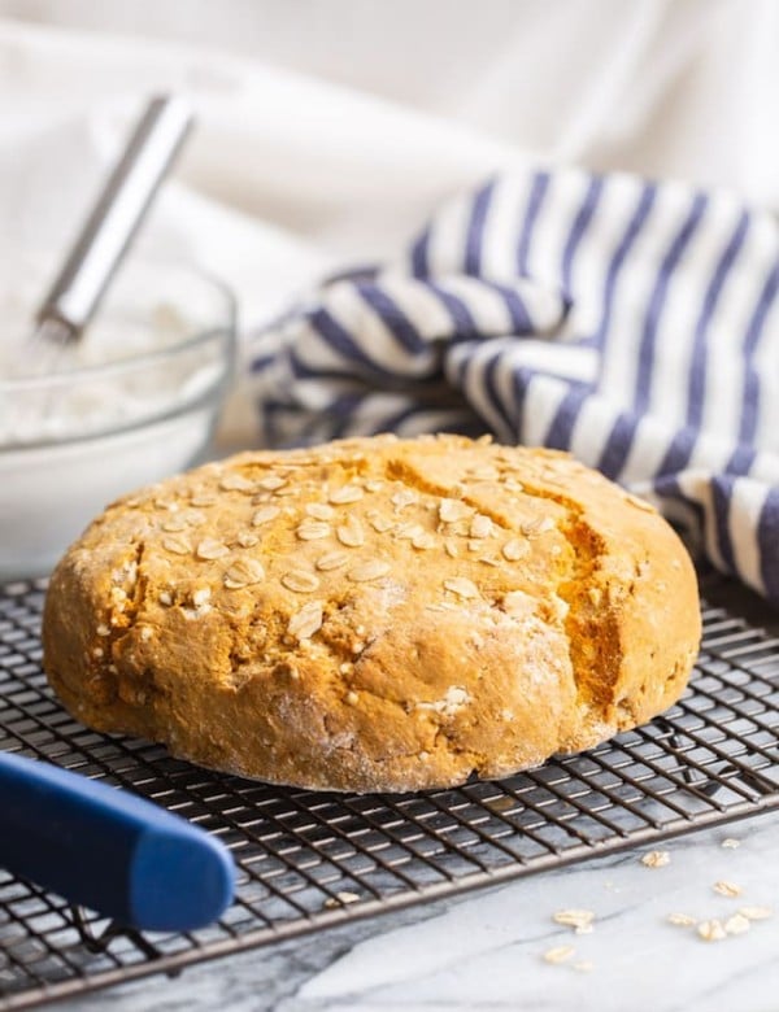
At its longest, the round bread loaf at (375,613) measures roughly twenty centimetres.
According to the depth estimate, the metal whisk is ninety-five centimetres from the camera.
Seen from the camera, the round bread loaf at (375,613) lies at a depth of seventy-one centimetres.
